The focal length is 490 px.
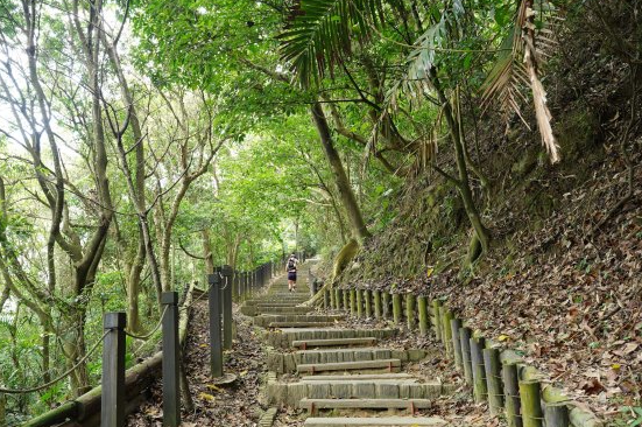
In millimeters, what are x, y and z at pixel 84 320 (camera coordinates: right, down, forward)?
(-4034, 1818, 8308)

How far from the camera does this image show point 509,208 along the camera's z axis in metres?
7.32

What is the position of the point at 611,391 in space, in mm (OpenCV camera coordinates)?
(1810, 1109, 3040)

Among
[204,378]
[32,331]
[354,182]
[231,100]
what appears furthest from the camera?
[354,182]

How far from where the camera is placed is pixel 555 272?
5.24m

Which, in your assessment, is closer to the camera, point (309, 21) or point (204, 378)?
point (309, 21)

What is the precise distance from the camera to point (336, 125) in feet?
40.7

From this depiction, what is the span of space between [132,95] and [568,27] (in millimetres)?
6979

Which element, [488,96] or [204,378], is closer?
[488,96]

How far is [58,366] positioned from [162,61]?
5926mm

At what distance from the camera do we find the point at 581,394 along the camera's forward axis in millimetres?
3164

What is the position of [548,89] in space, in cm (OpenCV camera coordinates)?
(378, -207, 816)

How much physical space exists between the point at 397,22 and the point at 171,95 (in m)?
6.40

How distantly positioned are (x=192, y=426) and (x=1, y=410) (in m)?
4.09

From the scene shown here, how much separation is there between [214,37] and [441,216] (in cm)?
496

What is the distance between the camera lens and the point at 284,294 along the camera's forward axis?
16695mm

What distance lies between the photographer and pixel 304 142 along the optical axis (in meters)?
16.1

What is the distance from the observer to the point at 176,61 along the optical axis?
7.22 meters

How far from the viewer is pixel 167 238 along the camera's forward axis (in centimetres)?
1010

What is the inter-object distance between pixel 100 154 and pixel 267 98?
9.39 feet

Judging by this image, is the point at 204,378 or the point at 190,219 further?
the point at 190,219

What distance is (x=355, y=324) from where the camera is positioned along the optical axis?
900cm

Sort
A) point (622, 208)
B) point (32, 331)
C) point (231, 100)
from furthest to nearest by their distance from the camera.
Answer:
point (32, 331) → point (231, 100) → point (622, 208)
